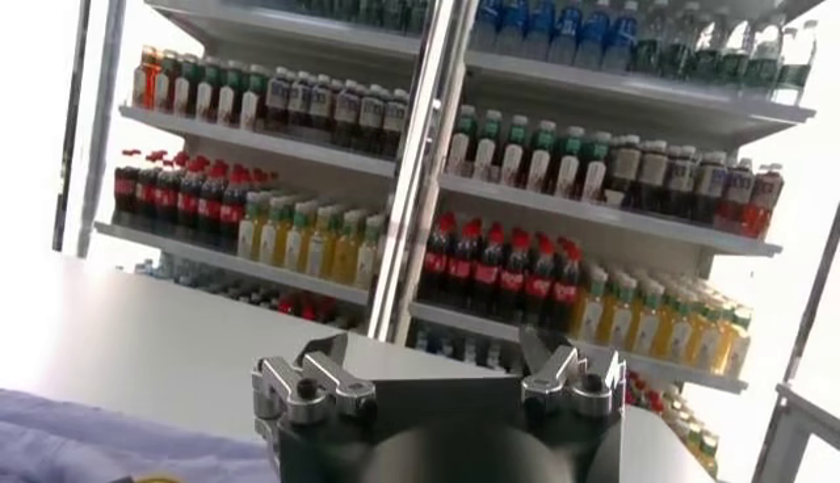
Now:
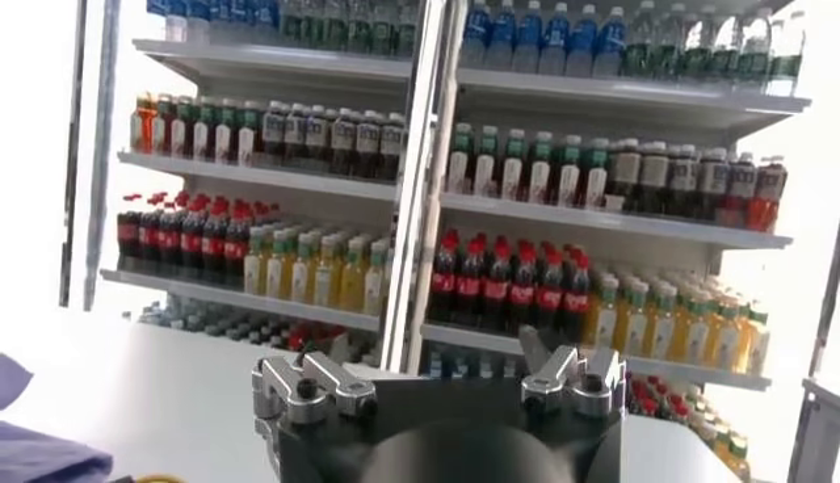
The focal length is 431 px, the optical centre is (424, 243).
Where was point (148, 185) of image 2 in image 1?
[149, 143]
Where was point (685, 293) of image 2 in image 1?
[673, 293]
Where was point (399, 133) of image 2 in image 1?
[403, 110]
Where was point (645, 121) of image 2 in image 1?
[648, 119]
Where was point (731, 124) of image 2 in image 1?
[734, 129]
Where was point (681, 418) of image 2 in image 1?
[657, 414]
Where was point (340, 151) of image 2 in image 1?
[343, 123]
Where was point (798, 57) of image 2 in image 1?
[807, 66]
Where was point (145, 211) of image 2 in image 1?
[143, 168]
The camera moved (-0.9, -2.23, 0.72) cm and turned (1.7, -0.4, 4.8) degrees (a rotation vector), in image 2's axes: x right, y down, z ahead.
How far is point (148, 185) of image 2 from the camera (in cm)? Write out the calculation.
Same point in image 1: (149, 143)
Lens distortion: small
With the camera's turn undone = (149, 143) rotated by (-1.7, 0.4, -4.8) degrees = (148, 180)
Disparity in y = 180 − 185 = -5 px, too small to triangulate
Estimated depth ≈ 179.8 cm
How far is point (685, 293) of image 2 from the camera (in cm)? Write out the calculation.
Same point in image 1: (673, 293)
Lens distortion: small
With the camera's turn undone = (673, 293) rotated by (-1.7, 0.4, -4.8) degrees = (682, 285)
Disparity in y = 285 − 293 = -8 px, too small to triangulate
Estimated depth ≈ 110.2 cm
